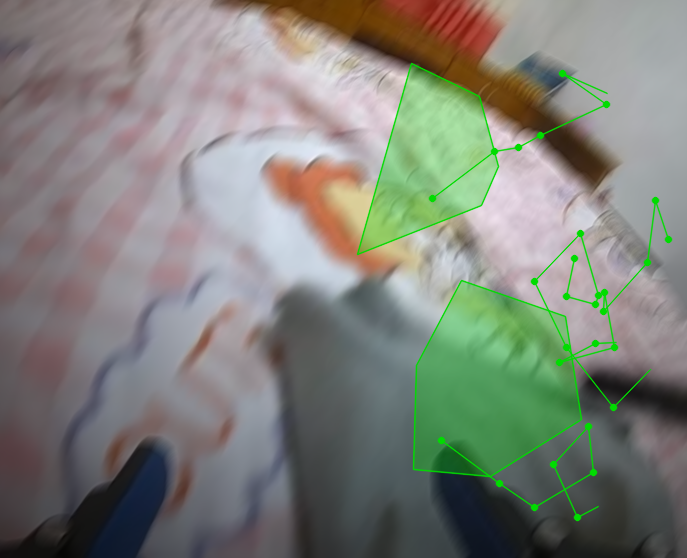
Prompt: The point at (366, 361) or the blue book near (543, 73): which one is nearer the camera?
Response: point at (366, 361)

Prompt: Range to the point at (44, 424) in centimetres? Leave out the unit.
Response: 10

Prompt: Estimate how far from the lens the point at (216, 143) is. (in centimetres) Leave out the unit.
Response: 32

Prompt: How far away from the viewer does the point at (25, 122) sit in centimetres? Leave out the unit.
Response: 23

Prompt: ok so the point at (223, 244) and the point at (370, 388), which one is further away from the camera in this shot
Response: point at (223, 244)

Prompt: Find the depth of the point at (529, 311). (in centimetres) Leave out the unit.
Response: 37

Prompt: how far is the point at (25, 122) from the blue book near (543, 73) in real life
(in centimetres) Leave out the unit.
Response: 317

